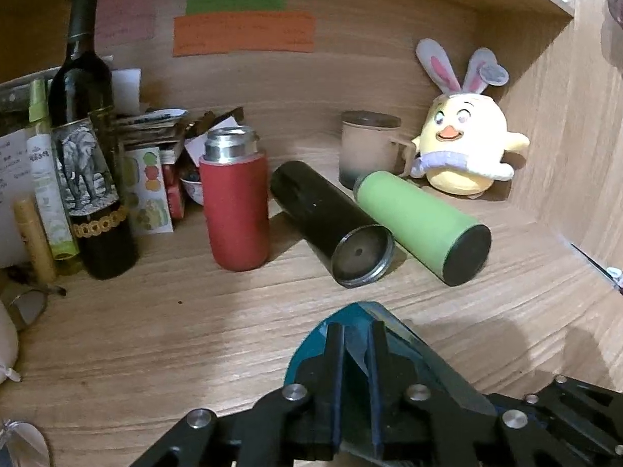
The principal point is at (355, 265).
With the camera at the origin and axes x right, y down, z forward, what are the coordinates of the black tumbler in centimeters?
[-0.3, -0.8, 26.3]
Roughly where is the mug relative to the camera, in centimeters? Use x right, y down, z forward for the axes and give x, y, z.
[2.3, -15.5, 42.2]
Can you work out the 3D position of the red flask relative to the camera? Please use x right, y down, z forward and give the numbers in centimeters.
[-9.9, -7.2, 22.5]
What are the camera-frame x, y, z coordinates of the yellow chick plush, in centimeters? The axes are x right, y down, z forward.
[16.1, -17.3, 42.9]
